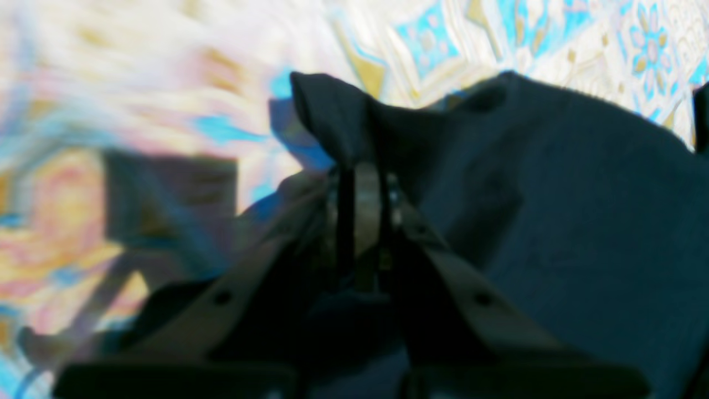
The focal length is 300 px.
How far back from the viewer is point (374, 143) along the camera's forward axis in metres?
0.134

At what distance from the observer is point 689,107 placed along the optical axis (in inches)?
9.59

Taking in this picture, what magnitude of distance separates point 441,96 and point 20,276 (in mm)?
186

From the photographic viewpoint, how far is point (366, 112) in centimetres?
13.3

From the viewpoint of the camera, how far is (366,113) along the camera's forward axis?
0.435 feet

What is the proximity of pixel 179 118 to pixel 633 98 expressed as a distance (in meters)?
0.283

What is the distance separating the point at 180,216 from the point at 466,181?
13.2 cm

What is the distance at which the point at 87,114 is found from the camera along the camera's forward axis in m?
0.103

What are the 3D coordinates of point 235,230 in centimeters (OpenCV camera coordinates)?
(-5.2, 1.2, 12.5)

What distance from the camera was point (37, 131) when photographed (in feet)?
0.325

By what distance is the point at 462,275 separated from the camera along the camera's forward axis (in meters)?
0.071

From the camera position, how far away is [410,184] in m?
0.139

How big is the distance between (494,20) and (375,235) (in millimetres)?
147

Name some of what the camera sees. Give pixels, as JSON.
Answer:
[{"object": "big plain black cloth T-shirt", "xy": [581, 221]}]

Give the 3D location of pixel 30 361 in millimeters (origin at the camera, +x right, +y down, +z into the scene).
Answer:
(-118, 57, 105)
